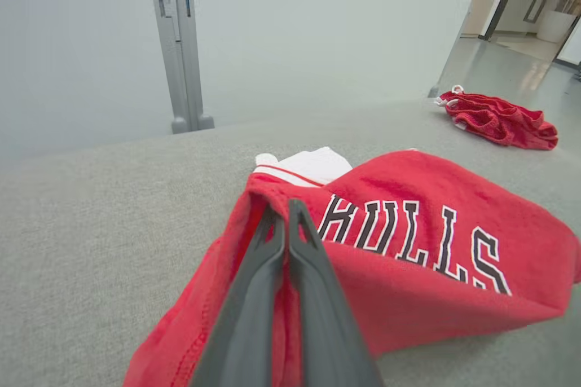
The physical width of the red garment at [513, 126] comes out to 6.9 cm.
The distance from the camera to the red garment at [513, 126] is 43.5 cm.
